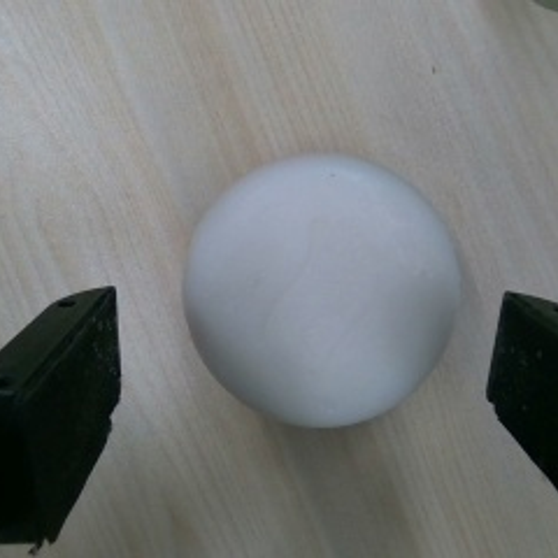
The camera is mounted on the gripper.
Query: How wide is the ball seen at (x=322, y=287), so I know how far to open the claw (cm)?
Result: In reality, the ball seen at (x=322, y=287) is 6.4 cm wide.
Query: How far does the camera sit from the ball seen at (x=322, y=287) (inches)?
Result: From where the picture was taken, the ball seen at (x=322, y=287) is about 4.5 in away.
